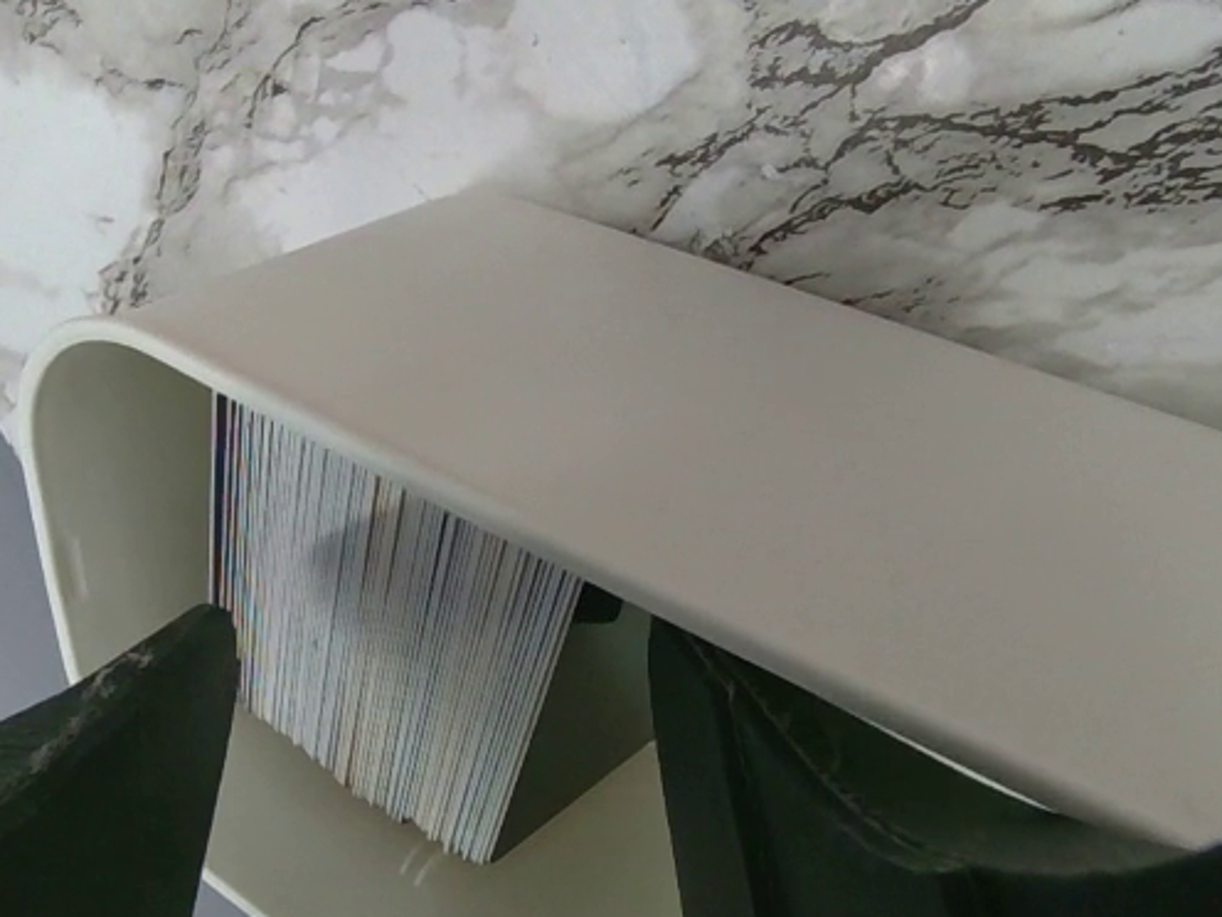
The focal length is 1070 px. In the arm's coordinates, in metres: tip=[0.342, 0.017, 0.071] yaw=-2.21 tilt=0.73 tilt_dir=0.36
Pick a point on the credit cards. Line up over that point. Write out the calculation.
Credit cards: pixel (395, 632)
Going straight down, the gripper lands at: (448, 628)
Gap right in the picture ≈ -0.008 m
Gap up in the picture ≈ -0.002 m
Picture right, in the arm's axes = (cos(yaw), sin(yaw)) = (cos(-2.21), sin(-2.21)) = (-0.597, -0.803)
Picture up, in the arm's axes = (-sin(yaw), cos(yaw)) = (0.803, -0.597)
Move = gap right × picture right + gap up × picture up = -0.008 × (-0.597, -0.803) + (-0.002) × (0.803, -0.597) = (0.003, 0.008) m
Goal = tip + move = (0.342, 0.017) + (0.003, 0.008) = (0.345, 0.025) m
Length of the move = √(0.003² + 0.008²) = 0.009 m
Lined up already (within 0.02 m)? 0.009 < 0.02, so yes
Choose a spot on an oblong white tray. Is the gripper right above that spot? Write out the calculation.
Oblong white tray: pixel (826, 457)
Going straight down, the gripper lands at: (448, 628)
Gap right in the picture ≈ 0.045 m
Gap up in the picture ≈ 0.037 m
Picture right, in the arm's axes = (cos(yaw), sin(yaw)) = (cos(-2.21), sin(-2.21)) = (-0.597, -0.803)
Picture up, in the arm's axes = (-sin(yaw), cos(yaw)) = (0.803, -0.597)
Move = gap right × picture right + gap up × picture up = 0.045 × (-0.597, -0.803) + 0.037 × (0.803, -0.597) = (0.003, -0.058) m
Goal = tip + move = (0.342, 0.017) + (0.003, -0.058) = (0.345, -0.041) m
Length of the move = √(0.003² + (-0.058)²) = 0.058 m
Lined up (within 0.02 m)? 0.058 ≥ 0.02, so no
